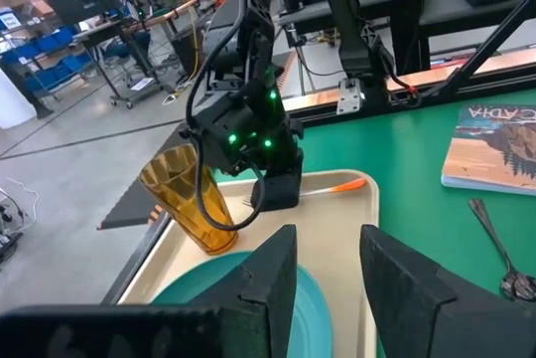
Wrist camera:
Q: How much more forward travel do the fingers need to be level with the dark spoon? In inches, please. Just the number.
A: 7.2
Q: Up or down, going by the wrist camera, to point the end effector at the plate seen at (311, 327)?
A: down
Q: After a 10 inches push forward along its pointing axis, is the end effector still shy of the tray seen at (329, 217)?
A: Yes.
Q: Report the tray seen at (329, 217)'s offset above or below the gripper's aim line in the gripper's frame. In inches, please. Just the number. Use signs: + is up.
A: -6.5
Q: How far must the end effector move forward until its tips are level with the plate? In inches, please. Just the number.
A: 7.2
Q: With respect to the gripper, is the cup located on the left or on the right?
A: left
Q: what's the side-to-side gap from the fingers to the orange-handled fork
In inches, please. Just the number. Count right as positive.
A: 3.3
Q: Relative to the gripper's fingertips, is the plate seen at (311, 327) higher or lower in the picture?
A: Lower.
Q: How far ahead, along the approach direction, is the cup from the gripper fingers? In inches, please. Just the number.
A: 11.7
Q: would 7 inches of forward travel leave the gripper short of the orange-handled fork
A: Yes.
